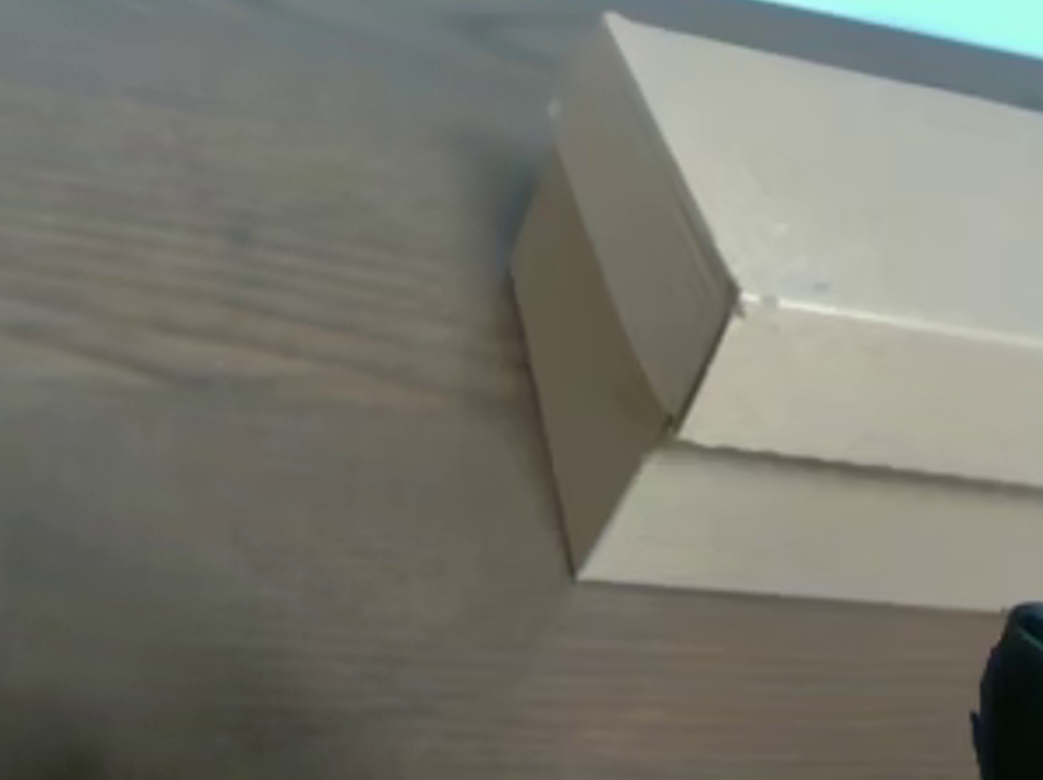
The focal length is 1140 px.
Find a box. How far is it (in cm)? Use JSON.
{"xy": [943, 383], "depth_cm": 26.0}
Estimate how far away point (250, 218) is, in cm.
38.4
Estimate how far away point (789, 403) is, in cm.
25.6
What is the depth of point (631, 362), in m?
0.292
